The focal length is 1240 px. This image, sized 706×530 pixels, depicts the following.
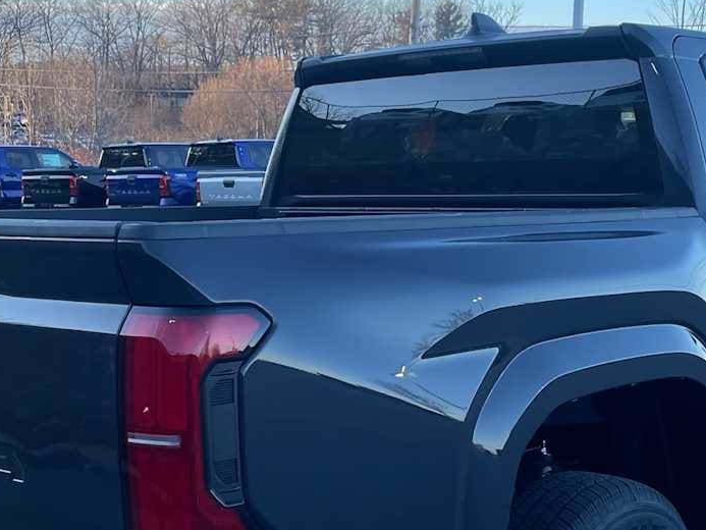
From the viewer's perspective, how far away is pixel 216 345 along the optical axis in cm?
211

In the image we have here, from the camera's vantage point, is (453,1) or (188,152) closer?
(188,152)

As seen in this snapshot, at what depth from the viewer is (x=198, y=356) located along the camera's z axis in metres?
2.10

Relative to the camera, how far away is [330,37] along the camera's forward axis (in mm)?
76544

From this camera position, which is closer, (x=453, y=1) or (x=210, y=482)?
(x=210, y=482)

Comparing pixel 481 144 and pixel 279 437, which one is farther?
pixel 481 144

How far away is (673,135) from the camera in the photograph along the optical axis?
348 cm

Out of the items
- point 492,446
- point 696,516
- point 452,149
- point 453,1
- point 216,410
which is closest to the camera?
point 216,410

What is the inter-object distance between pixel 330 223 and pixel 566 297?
701 millimetres

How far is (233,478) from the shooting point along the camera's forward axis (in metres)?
2.13

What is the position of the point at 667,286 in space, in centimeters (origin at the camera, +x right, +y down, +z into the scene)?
(79, 5, 307)

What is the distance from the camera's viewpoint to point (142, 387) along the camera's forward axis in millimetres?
2123

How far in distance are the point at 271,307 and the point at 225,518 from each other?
371 millimetres

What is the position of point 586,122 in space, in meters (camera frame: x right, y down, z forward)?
(0.70, -0.43, 3.70)

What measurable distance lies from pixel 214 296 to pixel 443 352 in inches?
21.4

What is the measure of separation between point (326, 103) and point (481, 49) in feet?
2.28

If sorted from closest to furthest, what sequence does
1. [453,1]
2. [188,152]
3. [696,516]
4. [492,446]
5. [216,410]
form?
[216,410]
[492,446]
[696,516]
[188,152]
[453,1]

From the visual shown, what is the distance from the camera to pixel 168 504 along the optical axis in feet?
6.98

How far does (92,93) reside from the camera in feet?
233

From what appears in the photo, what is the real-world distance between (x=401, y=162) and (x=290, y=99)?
703 millimetres

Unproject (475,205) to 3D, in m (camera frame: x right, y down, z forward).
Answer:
(0.39, -0.19, 3.94)

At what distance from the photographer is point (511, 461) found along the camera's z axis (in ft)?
8.39

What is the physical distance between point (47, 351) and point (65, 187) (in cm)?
2592
